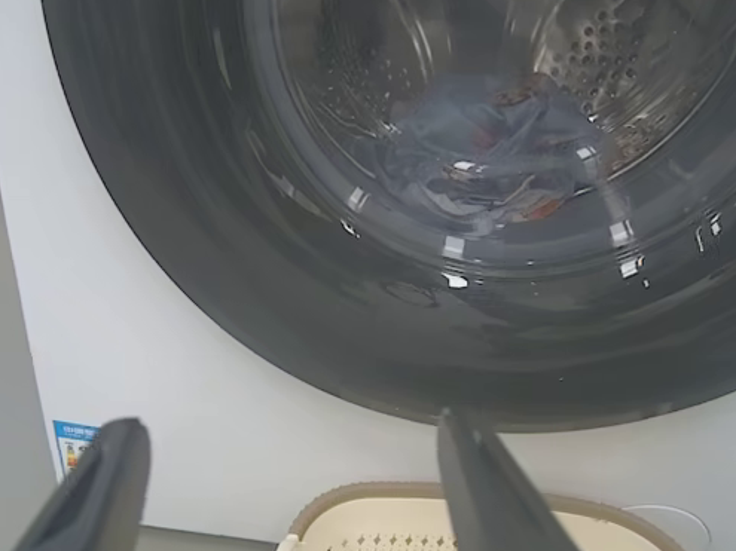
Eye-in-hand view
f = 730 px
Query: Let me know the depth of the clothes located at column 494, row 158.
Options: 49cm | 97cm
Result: 49cm
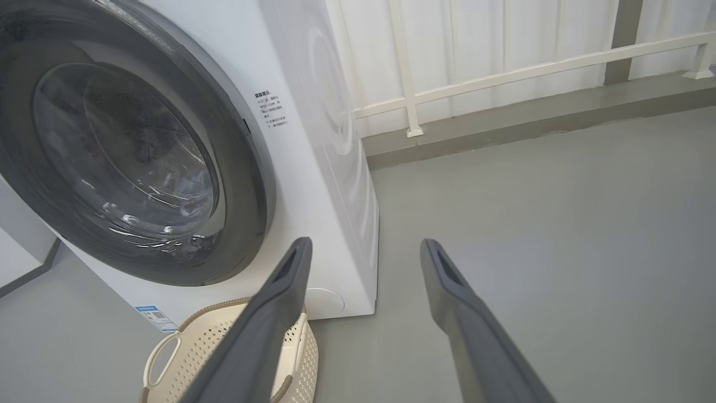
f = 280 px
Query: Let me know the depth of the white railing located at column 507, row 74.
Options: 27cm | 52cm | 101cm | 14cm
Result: 101cm
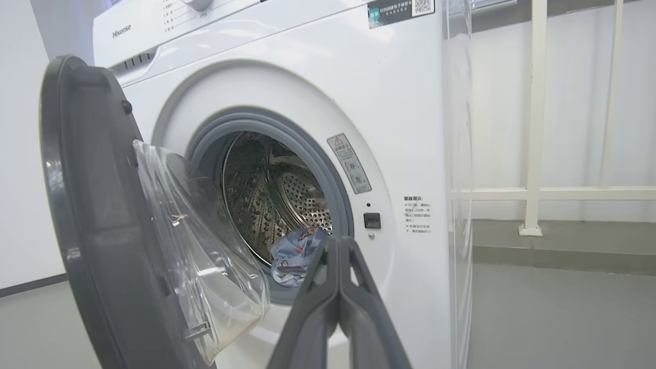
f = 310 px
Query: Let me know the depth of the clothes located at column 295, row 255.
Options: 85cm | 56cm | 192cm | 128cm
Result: 56cm
